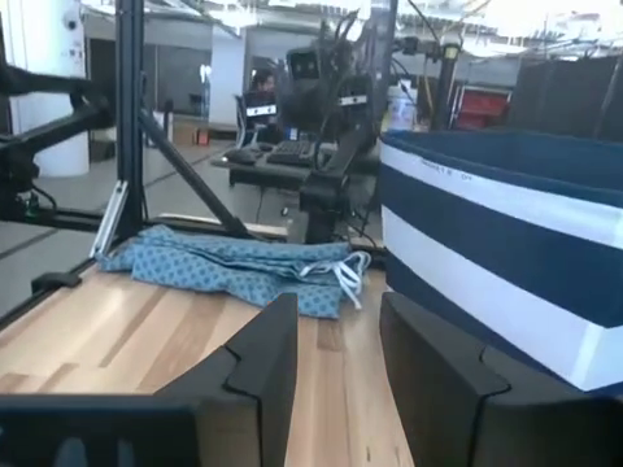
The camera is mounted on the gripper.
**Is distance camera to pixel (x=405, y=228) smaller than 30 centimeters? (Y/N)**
N

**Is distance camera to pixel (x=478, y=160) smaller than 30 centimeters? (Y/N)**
N

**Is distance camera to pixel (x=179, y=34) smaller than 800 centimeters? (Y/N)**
Y

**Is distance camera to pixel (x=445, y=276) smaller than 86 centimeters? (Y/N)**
Y

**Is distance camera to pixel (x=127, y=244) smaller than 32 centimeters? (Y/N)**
N

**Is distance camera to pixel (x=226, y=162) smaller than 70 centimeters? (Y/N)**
N

